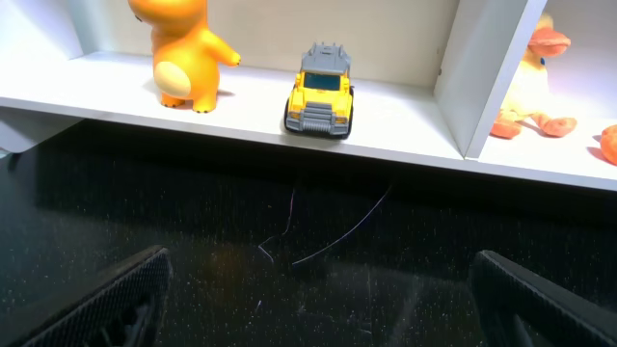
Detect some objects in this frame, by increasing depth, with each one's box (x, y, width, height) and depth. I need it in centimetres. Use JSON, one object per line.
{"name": "yellow toy truck", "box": [284, 43, 70, 96], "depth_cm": 27.1}
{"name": "orange dinosaur figurine", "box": [128, 0, 113, 113], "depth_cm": 29.8}
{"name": "orange dinosaur figurine", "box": [601, 125, 16, 40], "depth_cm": 30.4}
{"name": "yellow plush duck", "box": [491, 13, 86, 126], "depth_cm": 32.2}

